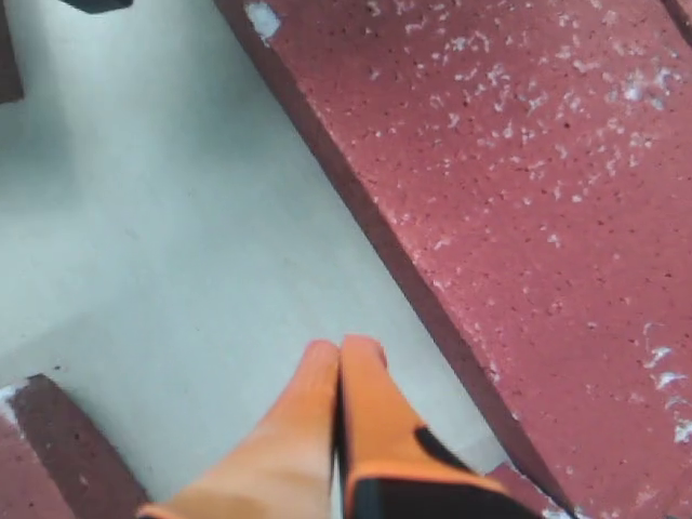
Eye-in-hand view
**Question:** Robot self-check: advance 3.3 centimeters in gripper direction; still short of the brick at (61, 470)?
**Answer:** no

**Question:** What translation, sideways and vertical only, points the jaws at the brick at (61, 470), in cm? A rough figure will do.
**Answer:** left: 8 / down: 4

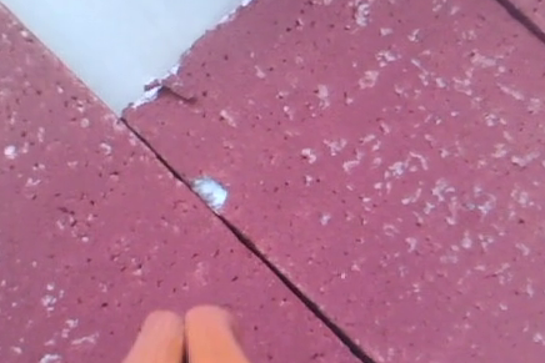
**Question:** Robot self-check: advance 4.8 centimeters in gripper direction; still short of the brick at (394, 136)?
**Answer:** yes

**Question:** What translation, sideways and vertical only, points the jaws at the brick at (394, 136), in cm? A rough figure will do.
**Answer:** right: 7 / up: 2

